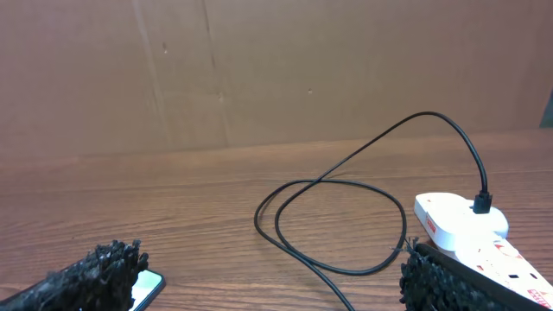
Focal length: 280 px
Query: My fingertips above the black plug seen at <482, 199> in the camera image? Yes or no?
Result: No.
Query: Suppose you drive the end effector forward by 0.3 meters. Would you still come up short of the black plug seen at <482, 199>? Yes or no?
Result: No.
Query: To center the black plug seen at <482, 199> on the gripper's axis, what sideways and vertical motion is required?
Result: Right by 20.4 centimeters; down by 8.3 centimeters.
